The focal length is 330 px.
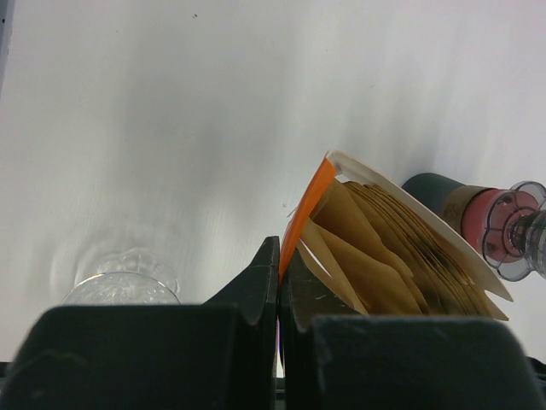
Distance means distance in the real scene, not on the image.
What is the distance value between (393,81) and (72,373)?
1.446ft

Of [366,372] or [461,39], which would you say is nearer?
[366,372]

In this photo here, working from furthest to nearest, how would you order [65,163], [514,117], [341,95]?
[514,117], [341,95], [65,163]

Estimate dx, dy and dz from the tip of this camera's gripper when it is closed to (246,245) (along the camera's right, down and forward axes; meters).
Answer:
(-0.037, 0.027, 0.237)

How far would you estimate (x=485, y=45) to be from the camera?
43.2 centimetres

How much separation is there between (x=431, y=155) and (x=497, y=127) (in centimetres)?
11.4

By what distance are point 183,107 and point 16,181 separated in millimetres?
175

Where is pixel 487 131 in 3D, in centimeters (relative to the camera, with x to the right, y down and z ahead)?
(28.9, -10.2, 45.4)

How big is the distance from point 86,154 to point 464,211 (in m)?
0.38

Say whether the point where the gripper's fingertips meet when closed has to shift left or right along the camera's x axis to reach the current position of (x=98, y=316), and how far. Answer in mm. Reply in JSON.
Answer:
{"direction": "left", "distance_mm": 19}

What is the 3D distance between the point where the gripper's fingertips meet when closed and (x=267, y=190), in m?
0.24

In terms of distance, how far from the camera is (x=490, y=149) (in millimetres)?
459

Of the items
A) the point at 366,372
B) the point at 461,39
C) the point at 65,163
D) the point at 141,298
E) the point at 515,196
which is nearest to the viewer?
the point at 366,372

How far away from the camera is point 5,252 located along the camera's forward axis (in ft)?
1.06

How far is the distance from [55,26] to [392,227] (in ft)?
1.15

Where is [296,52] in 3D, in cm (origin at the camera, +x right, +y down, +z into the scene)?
(2.1, -17.0, 36.9)

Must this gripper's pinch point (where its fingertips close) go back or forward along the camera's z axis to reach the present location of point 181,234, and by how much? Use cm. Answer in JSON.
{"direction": "forward", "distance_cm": 21.6}

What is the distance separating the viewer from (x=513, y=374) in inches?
1.17

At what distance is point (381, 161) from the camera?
0.42 m

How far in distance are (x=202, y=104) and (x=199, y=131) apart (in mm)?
28

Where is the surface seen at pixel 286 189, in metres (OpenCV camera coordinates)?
(0.010, -0.019, 0.389)

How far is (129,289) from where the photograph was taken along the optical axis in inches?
14.13

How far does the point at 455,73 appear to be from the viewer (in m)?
0.43

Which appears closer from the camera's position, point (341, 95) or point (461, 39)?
point (341, 95)

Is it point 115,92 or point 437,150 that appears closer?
point 115,92

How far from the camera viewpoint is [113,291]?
0.35 meters

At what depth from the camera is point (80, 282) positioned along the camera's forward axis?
34.4cm
